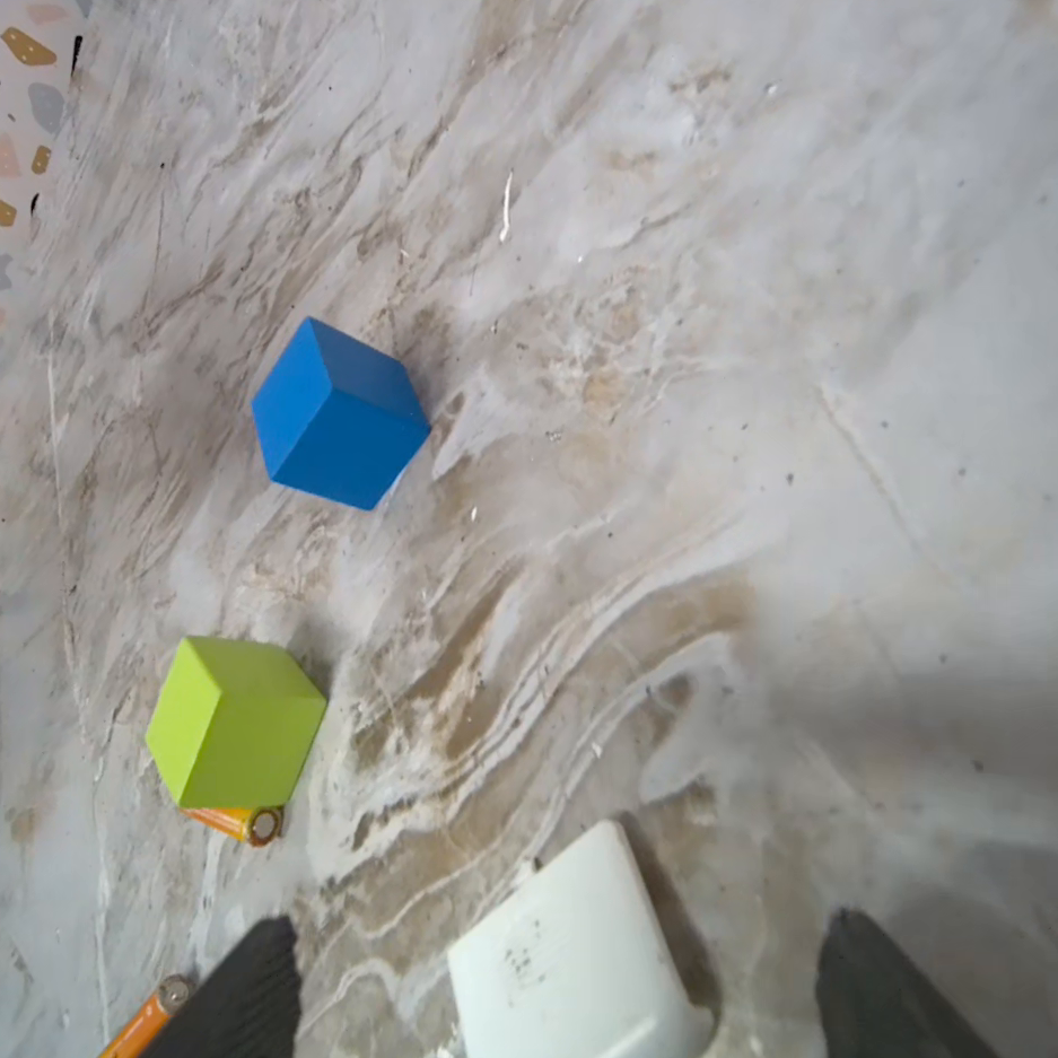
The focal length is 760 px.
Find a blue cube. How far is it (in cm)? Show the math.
Position in the image: (340, 419)
Edge pixels: (263, 384), (411, 458)
Size in the image = sqrt((411 - 263)^2 + (458 - 384)^2) = 165 px
Physical size ≈ 4.2 cm
Distance = focal length * physical size / size in the image = 760 * 4.2 / 165 = 19.3 cm
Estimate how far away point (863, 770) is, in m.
0.110
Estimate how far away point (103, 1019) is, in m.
0.245
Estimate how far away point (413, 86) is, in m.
0.246
